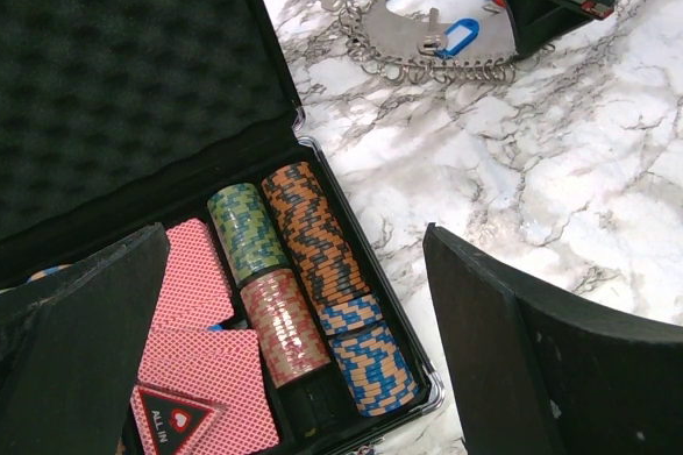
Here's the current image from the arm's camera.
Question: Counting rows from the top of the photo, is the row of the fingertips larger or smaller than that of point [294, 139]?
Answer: Larger

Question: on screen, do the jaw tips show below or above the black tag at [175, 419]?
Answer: Above

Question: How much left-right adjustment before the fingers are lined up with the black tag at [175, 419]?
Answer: Left by 8.4 centimetres

